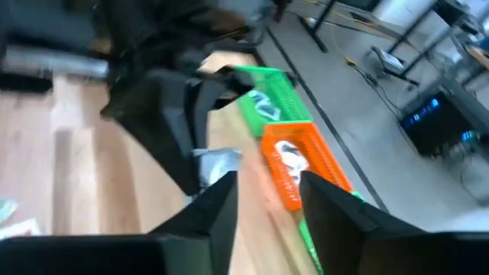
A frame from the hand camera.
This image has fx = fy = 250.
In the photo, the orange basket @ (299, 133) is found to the right of the gripper.
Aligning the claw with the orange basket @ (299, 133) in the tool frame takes 8.7 cm to the right and 10.6 cm down.
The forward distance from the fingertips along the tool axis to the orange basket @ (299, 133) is 36.1 cm.
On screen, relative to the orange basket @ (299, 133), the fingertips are lower.
